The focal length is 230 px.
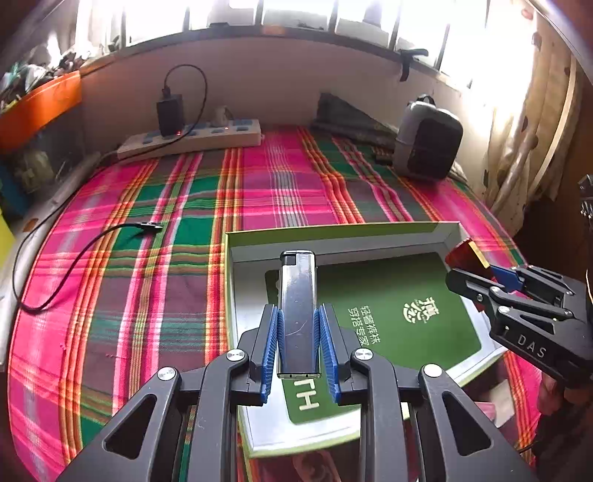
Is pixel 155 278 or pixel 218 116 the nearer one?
pixel 155 278

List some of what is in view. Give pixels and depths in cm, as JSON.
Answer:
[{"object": "lighter", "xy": [297, 312], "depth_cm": 12.0}, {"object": "shallow green-rimmed box", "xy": [334, 237], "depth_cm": 18.6}]

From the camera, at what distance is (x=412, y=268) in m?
0.203

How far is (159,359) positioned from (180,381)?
91mm

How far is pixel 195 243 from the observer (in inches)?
7.69

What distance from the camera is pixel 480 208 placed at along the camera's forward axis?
331 millimetres

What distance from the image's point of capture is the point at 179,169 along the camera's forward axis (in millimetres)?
279

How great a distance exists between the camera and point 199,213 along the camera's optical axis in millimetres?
220

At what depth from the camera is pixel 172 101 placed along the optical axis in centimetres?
26.2

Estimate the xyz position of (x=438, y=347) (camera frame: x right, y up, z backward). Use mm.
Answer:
(119, -80, -152)

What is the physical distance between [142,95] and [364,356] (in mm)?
522

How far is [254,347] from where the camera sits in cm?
8.2

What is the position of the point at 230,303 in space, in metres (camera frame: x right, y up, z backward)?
(-0.042, -0.032, -0.139)

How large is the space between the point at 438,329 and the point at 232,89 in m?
0.482

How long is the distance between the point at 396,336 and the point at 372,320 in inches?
0.94

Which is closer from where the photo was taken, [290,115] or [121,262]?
[121,262]

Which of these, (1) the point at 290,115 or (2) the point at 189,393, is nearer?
(2) the point at 189,393

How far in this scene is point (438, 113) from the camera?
24.9 centimetres
